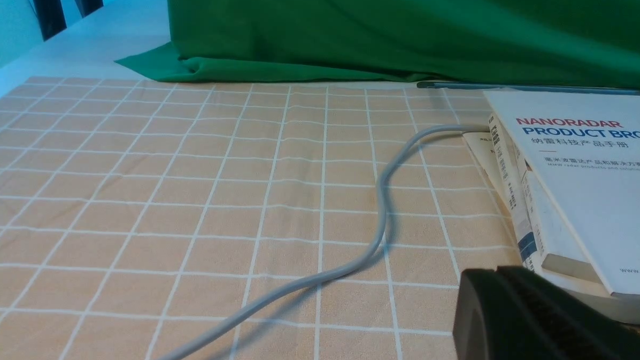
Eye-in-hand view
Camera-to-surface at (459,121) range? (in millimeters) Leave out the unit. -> 478
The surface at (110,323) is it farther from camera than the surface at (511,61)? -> No
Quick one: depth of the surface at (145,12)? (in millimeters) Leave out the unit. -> 703
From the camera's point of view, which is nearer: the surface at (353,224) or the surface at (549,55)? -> surface at (353,224)
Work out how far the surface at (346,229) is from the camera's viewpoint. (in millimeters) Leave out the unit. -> 339
